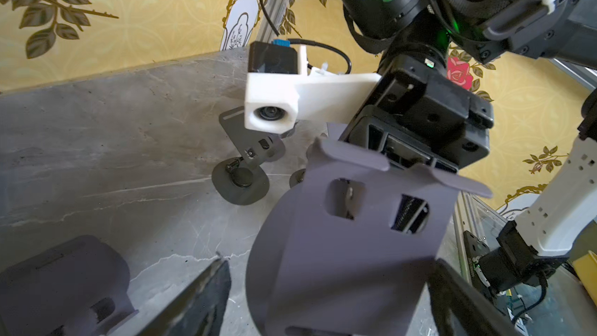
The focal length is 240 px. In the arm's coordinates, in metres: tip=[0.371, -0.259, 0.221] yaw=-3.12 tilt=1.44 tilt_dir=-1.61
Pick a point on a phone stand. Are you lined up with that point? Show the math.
Phone stand: pixel (335, 262)
Spot straight below the gripper: (324, 272)
Offset right in the image: about -0.002 m
Offset up in the image: about -0.003 m
Image right, in the arm's axes = (cos(yaw), sin(yaw)) = (cos(-3.12), sin(-3.12)) = (-1.000, -0.022)
Image up, in the arm's axes = (-sin(yaw), cos(yaw)) = (0.022, -1.000)
Move = offset right * image right + offset up * image up = -0.002 * (-1.000, -0.022) + (-0.003) * (0.022, -1.000) = (0.002, 0.003) m
Goal = tip + move = (0.371, -0.259) + (0.002, 0.003) = (0.373, -0.256) m
Distance to move = sqrt(0.002^2 + 0.003^2) = 0.004 m
Lined up (within 0.02 m)? 0.004 < 0.02, so yes
